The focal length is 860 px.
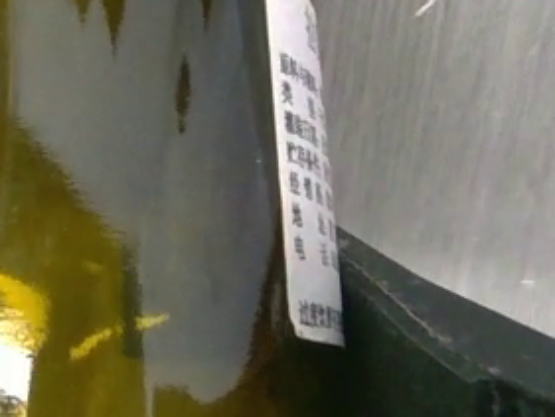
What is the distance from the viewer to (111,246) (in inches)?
3.39

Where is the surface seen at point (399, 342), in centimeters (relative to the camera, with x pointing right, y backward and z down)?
(1.2, -9.8, 1.4)

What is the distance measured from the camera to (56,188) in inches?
3.36

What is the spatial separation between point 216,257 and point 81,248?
1.4cm

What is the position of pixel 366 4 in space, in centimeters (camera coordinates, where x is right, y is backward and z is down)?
(2.3, -23.9, -5.5)

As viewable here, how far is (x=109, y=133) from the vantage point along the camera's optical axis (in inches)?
3.47

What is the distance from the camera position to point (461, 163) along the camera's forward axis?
0.253 meters

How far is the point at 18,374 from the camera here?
0.080m

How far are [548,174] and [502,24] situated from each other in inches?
1.71

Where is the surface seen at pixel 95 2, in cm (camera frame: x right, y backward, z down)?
(-2.0, -9.1, -2.3)

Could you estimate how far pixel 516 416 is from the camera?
7.5cm

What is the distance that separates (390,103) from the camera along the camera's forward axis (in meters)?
0.247

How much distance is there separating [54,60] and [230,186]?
2.4 centimetres

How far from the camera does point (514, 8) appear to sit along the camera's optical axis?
242mm

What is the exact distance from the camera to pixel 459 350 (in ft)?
0.305
